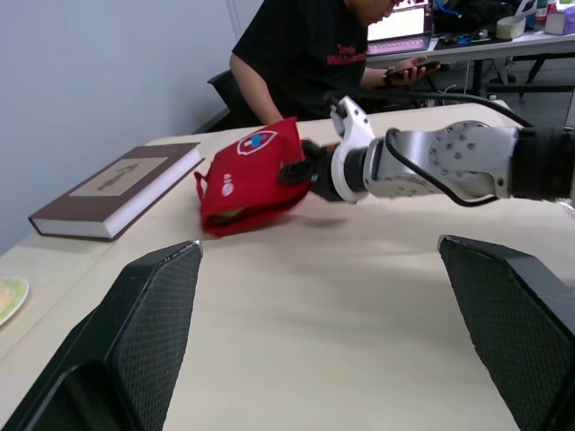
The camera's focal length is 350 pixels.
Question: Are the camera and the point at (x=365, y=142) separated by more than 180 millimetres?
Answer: Yes.

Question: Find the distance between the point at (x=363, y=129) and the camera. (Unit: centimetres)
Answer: Somewhere near 36.9 centimetres.

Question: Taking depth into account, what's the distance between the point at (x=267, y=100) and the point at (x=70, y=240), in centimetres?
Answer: Somewhere around 67.6 centimetres.

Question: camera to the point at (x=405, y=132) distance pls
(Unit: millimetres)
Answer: The depth is 308 millimetres.

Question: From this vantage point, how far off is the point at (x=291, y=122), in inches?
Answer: It's roughly 18.4 inches from the lens.

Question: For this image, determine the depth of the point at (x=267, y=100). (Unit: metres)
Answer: It's about 1.021 metres away.

